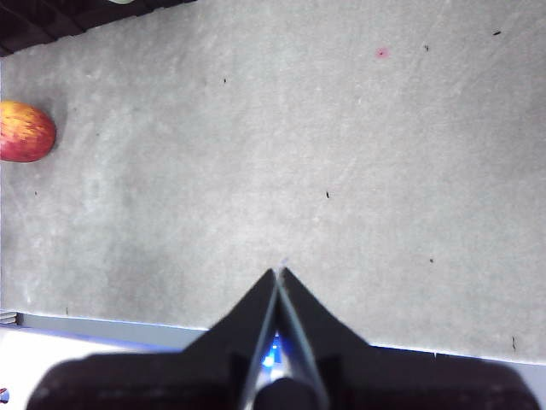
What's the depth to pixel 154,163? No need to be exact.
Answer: ~43 centimeters
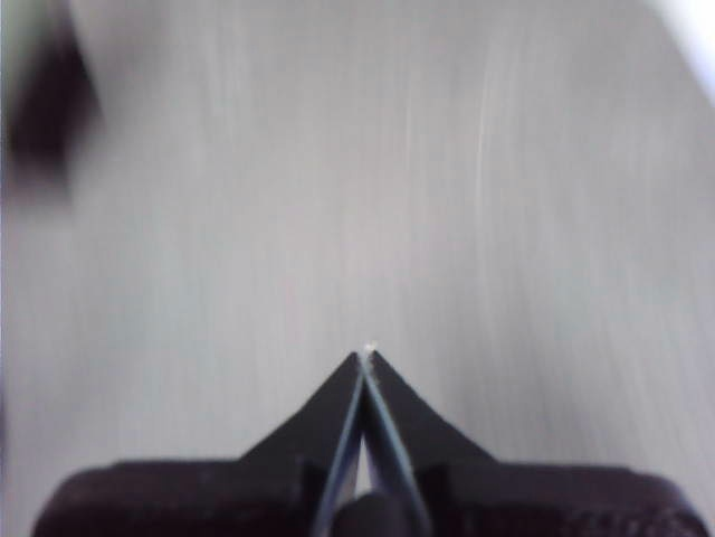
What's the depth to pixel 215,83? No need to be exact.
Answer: ~51 centimeters
